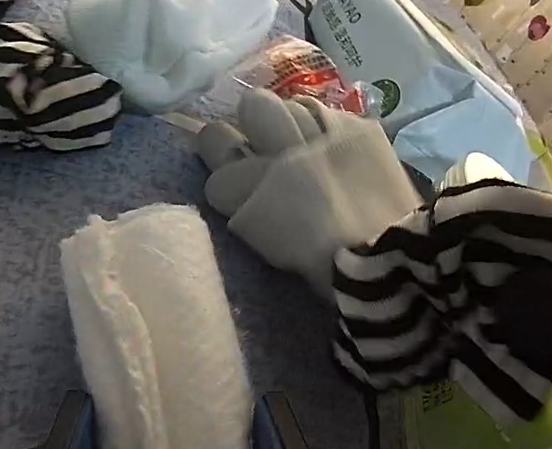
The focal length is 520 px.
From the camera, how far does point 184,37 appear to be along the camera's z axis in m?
0.161

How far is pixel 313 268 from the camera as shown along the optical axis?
15.7 centimetres

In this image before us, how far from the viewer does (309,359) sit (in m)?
0.171

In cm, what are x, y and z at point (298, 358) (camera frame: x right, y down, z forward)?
(0.8, 4.4, 16.8)

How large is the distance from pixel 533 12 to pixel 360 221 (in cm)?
80.6

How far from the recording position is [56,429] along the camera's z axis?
0.298 ft

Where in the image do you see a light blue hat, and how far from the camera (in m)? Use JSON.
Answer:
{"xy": [175, 28], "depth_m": 0.159}

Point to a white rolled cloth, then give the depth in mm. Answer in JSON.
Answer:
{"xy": [149, 317], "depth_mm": 115}

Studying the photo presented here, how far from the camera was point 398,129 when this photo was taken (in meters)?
0.239

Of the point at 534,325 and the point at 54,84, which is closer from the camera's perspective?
the point at 534,325

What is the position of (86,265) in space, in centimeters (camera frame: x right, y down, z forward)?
(-4.5, 0.9, 11.7)

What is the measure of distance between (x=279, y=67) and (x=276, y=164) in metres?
0.075

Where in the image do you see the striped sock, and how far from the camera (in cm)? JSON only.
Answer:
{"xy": [412, 300], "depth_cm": 11.1}

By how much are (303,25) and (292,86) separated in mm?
120

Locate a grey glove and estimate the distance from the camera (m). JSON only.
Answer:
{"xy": [310, 181], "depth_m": 0.155}

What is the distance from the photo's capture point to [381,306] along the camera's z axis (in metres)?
0.113

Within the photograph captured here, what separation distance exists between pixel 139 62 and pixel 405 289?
0.367 ft

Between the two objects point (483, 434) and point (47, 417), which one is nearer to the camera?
point (47, 417)

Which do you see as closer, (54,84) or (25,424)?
(25,424)

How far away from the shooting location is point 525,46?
2.679 feet

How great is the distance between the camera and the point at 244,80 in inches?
8.65
